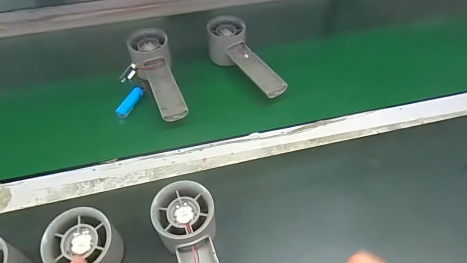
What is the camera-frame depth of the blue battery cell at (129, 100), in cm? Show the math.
Opposite edges: (142, 88), (118, 116)
Actual span across the view ≈ 5.2 cm
Apparent span = √((142 − 118)² + (116 − 88)²) = 37 px
Focal length ≈ 330 px
Distance from the camera = focal length × actual span ÷ apparent span = 330 × 5.2 ÷ 37 = 46.4 cm
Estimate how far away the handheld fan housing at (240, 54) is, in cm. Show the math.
Opposite edges: (216, 16), (272, 98)
Actual span across the view ≈ 14.5 cm
Apparent span = √((272 − 216)² + (98 − 16)²) = 99 px
Distance from the camera = focal length × actual span ÷ apparent span = 330 × 14.5 ÷ 99 = 48.3 cm
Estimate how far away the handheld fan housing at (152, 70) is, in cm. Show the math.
Opposite edges: (140, 29), (167, 121)
Actual span across the view ≈ 13.5 cm
Apparent span = √((167 − 140)² + (121 − 29)²) = 96 px
Distance from the camera = focal length × actual span ÷ apparent span = 330 × 13.5 ÷ 96 = 46.4 cm
